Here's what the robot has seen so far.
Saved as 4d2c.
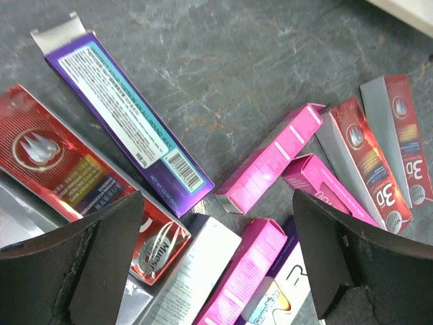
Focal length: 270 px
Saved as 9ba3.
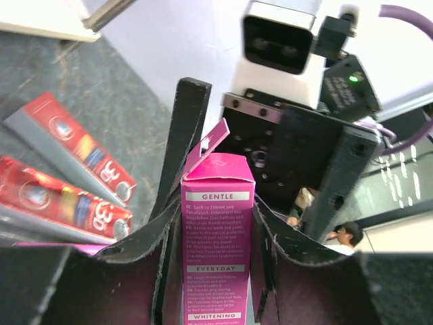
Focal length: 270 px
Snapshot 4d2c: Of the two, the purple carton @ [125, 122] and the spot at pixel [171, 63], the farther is the spot at pixel [171, 63].
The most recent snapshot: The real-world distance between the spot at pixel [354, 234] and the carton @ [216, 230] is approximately 238.7 centimetres.
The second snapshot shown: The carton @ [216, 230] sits 11.5 centimetres from the camera.
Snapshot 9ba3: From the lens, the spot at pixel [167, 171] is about 16.8 centimetres away.
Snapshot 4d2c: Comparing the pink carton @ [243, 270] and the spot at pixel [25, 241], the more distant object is the pink carton @ [243, 270].
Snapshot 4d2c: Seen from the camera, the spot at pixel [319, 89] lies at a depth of 38.6 centimetres.
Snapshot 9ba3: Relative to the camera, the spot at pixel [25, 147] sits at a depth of 35.4 centimetres.
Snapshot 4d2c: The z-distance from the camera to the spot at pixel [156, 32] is 30.5 centimetres.
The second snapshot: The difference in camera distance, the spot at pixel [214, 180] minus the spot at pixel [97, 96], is -40.3 centimetres.
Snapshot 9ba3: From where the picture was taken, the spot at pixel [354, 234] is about 216.0 centimetres away.
